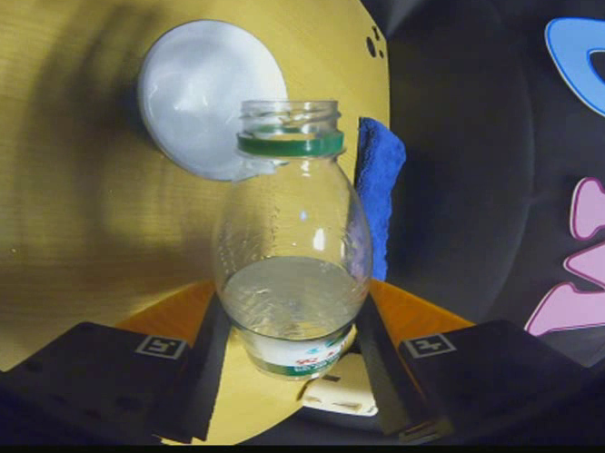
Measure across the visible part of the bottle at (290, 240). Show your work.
Actual size ≈ 5.9 cm
Edge pixels: (215, 240), (370, 240)
Size in the image = 370 − 215 = 155 px
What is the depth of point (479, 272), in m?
0.36
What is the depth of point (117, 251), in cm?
11.6
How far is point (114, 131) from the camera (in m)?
0.11
